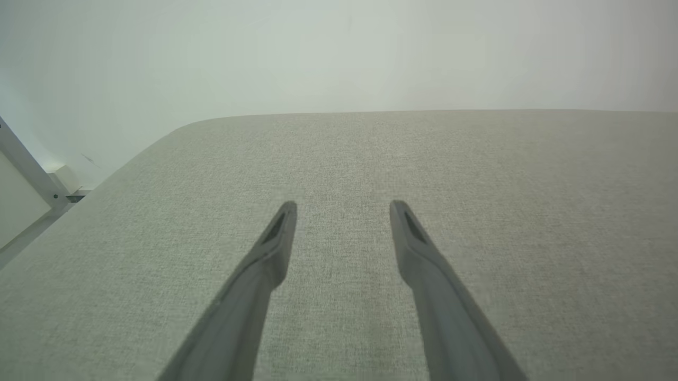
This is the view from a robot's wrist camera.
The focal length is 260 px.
1. Estimate the distance between the camera and the spot at column 517, row 194. Use centimetres. Round it. Digits only.
23
2. Estimate the distance between the camera and the spot at column 144, row 101. Use centimetres. Round it. Digits only.
64
3. Estimate the distance between the camera and the spot at column 262, row 253. Use centimetres. Round it. Digits only.
8
4. Estimate the distance between the camera and the spot at column 546, row 224. Use centimetres. Round it. Digits only.
21
5. Estimate the distance between the camera and the spot at column 145, row 326. Use centimetres. Round it. Digits only.
17
6. Estimate the distance between the camera and the spot at column 253, row 224. Use centimetres. Round it. Digits only.
23
